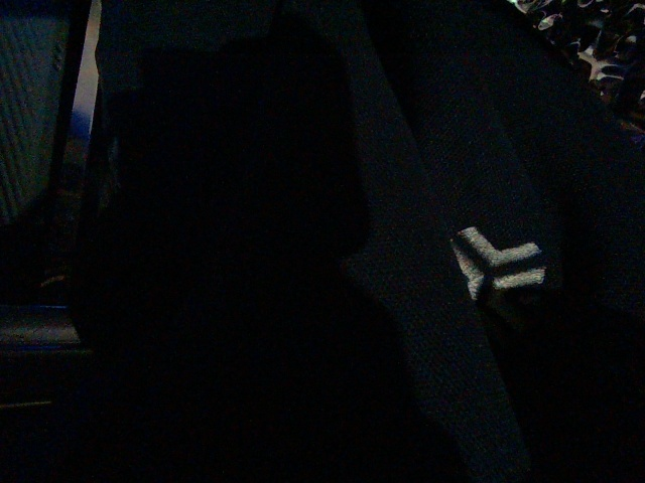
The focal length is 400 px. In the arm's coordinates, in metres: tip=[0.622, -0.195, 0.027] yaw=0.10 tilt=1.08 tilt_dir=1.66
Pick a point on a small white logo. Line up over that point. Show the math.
Small white logo: pixel (499, 270)
Spot straight below the gripper: (362, 320)
Gap right in the picture ≈ 0.028 m
Gap up in the picture ≈ 0.004 m
Picture right, in the arm's axes = (cos(yaw), sin(yaw)) = (cos(0.10), sin(0.10)) = (0.995, 0.100)
Picture up, in the arm's axes = (-sin(yaw), cos(yaw)) = (-0.100, 0.995)
Move = gap right × picture right + gap up × picture up = 0.028 × (0.995, 0.100) + 0.004 × (-0.100, 0.995) = (0.027, 0.007) m
Goal = tip + move = (0.622, -0.195) + (0.027, 0.007) = (0.649, -0.188) m
Length of the move = √(0.027² + 0.007²) = 0.028 m
Lined up to begin with (within 0.02 m)? 0.028 ≥ 0.02, so no
